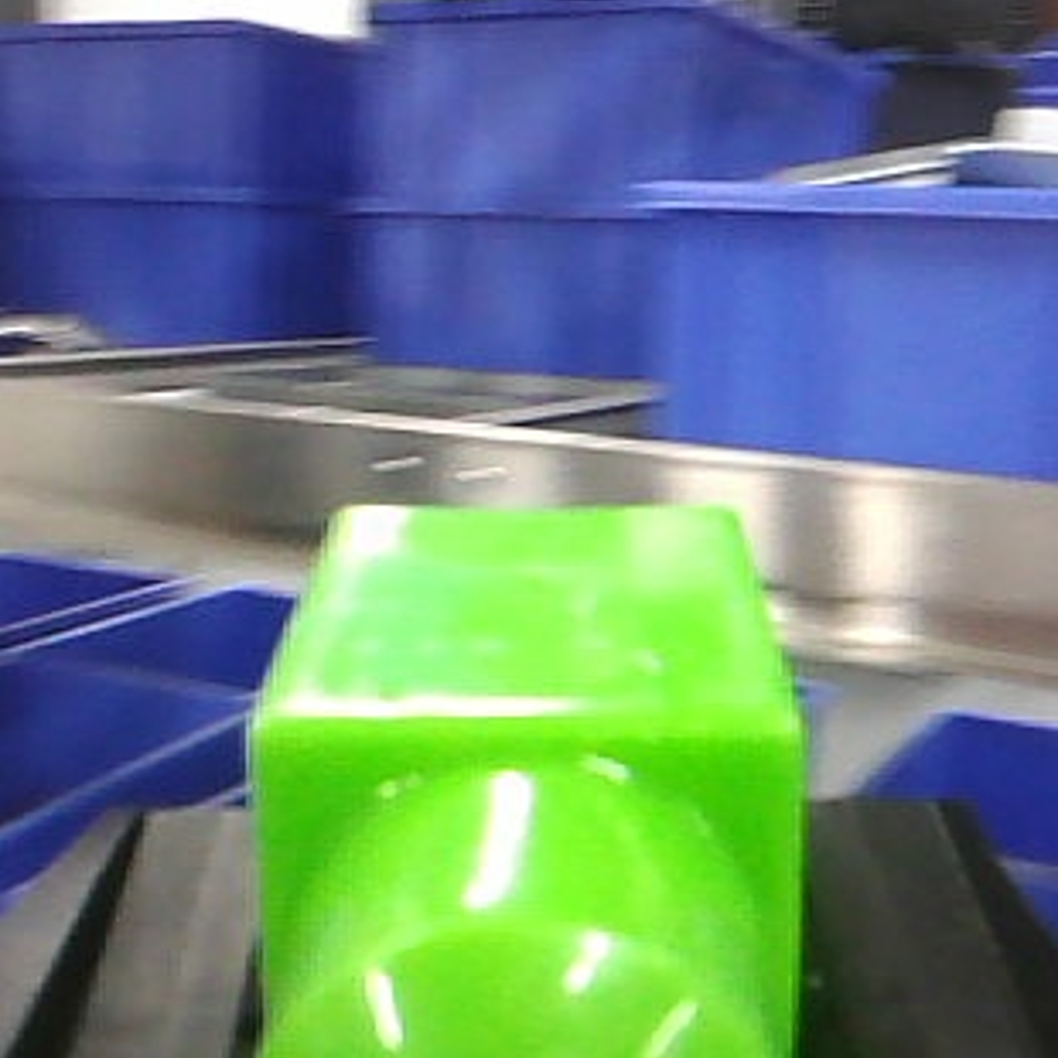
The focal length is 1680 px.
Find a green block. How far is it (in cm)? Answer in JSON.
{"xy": [517, 680], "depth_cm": 9.4}
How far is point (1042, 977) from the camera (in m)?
0.10
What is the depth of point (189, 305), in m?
1.53
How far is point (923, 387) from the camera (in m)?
0.94
